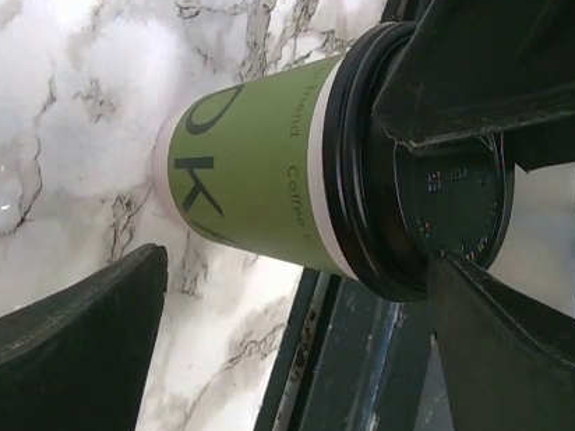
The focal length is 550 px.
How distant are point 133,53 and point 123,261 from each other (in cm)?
11.7

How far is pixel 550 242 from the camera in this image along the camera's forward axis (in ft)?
2.00

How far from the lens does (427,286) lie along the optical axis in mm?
153

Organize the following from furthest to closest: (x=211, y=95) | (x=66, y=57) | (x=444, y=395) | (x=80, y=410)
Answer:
1. (x=444, y=395)
2. (x=211, y=95)
3. (x=66, y=57)
4. (x=80, y=410)

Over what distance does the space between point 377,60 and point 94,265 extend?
133mm

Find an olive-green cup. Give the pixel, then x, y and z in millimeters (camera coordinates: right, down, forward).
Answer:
[251, 166], at (-11, -15, 171)

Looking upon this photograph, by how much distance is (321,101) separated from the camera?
15.2cm

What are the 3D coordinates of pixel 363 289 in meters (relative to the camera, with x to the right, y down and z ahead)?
(0.049, 0.047, 0.348)

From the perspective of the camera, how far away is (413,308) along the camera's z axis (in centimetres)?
38.7

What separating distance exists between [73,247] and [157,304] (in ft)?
0.25

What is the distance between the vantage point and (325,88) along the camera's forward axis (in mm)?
153

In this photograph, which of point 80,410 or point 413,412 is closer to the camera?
point 80,410

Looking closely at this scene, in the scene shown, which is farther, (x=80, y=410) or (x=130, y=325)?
(x=130, y=325)

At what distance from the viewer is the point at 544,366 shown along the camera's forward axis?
0.239ft

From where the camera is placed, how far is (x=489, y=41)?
10.6cm

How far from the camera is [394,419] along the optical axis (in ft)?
1.23

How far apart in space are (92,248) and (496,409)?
6.41 inches

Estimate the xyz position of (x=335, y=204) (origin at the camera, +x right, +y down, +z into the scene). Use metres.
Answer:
(0.013, -0.003, 0.144)
